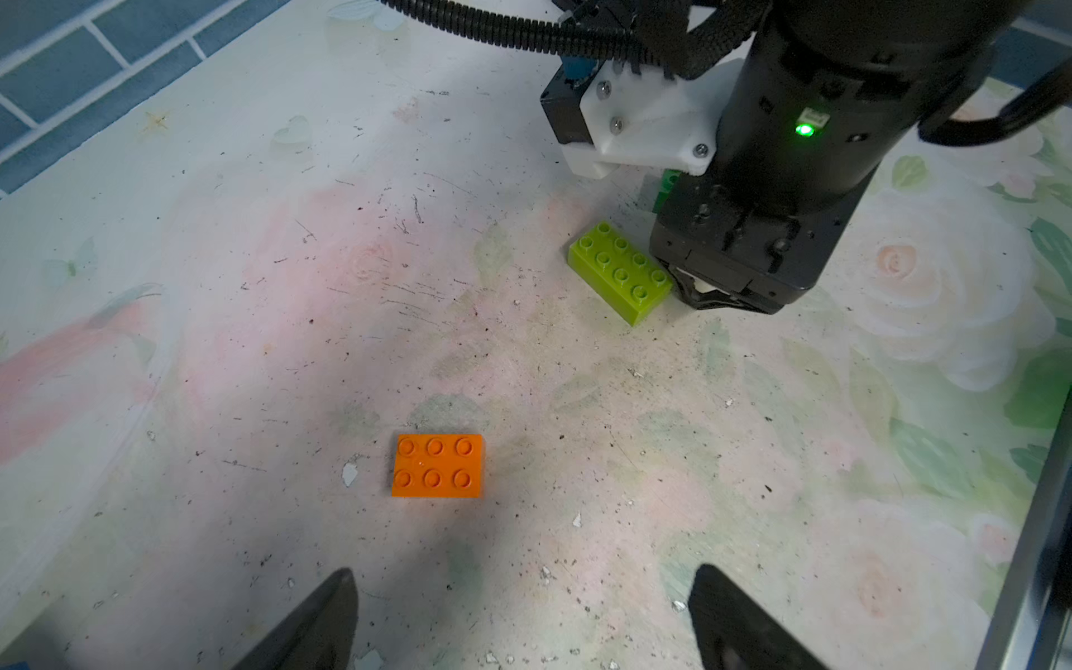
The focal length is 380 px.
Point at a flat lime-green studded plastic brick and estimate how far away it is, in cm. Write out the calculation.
Location: (620, 277)
Edge pixels: (582, 236), (656, 306)
Size in the image = √((656 - 582)² + (306 - 236)²) = 102 px
Physical size ≈ 6.3 cm
Depth = focal length × physical size / size in the image = 380 × 6.3 / 102 = 23.5 cm
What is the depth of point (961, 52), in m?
0.092
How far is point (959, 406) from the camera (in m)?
0.216
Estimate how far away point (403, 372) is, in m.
0.241
